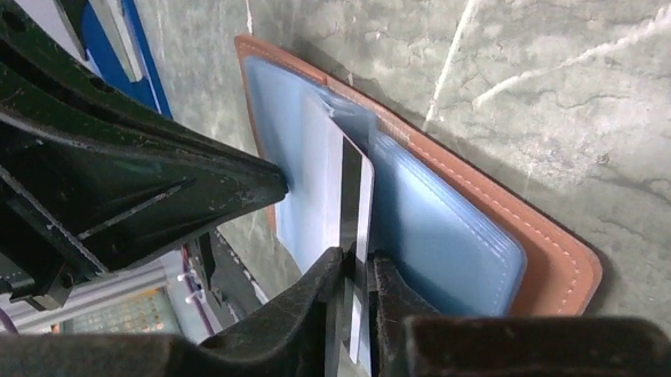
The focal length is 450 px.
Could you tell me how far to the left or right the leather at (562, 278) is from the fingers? Looks like 4.3 centimeters right.
